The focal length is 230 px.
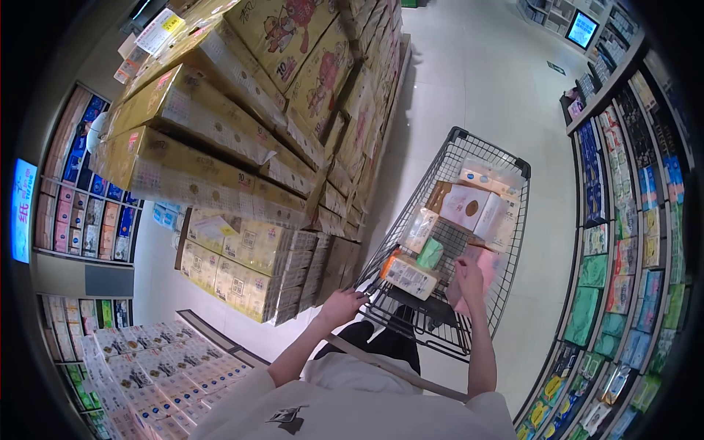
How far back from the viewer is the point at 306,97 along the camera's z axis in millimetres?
527

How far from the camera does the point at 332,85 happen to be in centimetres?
62.9

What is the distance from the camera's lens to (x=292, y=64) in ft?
1.362

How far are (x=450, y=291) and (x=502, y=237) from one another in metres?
0.351

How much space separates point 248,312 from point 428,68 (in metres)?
2.202

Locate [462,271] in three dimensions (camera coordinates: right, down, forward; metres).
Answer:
(0.284, 0.128, 0.557)

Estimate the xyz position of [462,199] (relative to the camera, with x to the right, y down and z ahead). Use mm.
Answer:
(388, -92, 761)

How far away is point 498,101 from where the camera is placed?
57.46 inches

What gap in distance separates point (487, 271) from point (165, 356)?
1905mm

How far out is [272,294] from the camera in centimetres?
62.2

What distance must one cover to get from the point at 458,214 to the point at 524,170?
1.102 feet

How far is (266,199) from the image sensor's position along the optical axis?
18.03 inches

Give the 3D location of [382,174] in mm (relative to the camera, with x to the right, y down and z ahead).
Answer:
(186, -363, 1608)

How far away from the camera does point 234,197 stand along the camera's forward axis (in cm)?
35.2

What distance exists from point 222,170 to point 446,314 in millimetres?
803

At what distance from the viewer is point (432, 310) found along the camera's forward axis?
27.91 inches

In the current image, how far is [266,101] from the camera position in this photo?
0.354m
